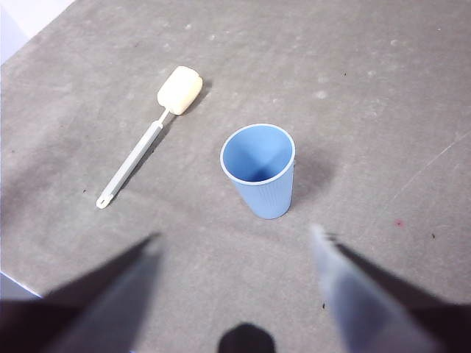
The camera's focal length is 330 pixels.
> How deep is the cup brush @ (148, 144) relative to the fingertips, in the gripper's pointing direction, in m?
0.399 meters more.
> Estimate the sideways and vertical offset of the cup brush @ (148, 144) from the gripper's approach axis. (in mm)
It's 148 millimeters to the left and 74 millimeters down in the gripper's frame.
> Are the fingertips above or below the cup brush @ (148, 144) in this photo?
The fingertips appear below the cup brush @ (148, 144) in the photo.
